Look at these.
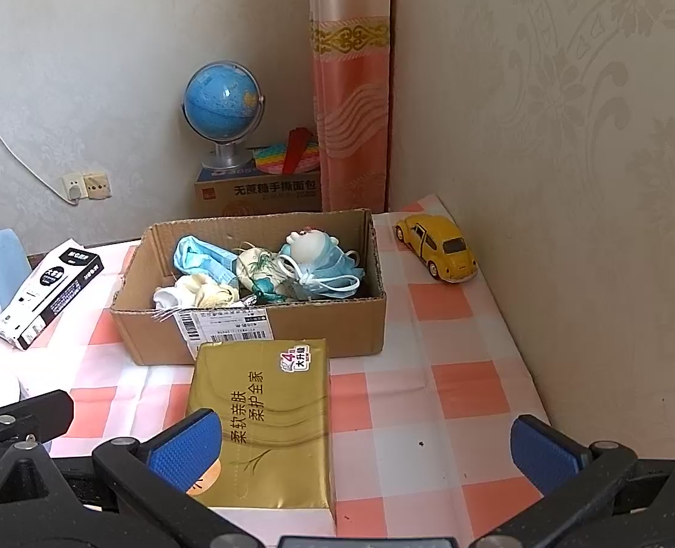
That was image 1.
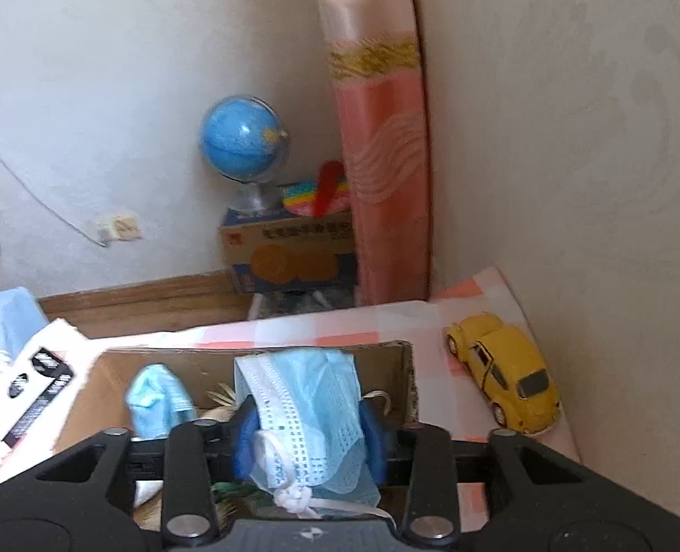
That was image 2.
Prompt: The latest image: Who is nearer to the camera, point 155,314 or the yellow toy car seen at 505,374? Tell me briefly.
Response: The yellow toy car seen at 505,374, I think.

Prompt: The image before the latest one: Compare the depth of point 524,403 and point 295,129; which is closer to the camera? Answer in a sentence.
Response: Point 524,403 is in front.

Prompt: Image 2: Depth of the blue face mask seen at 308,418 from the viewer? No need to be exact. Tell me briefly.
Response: About 5 inches.

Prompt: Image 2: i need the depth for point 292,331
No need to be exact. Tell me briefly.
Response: 15 inches.

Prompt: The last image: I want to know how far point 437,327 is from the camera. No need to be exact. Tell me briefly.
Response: 14 inches from the camera.

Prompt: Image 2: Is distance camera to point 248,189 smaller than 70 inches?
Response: yes

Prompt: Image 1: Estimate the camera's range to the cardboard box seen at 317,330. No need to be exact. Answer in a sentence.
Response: Its depth is about 14 inches.

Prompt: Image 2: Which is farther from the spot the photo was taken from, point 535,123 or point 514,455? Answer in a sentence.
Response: Point 535,123 is further.

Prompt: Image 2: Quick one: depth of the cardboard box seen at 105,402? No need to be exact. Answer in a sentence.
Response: It's roughly 10 inches from the lens.

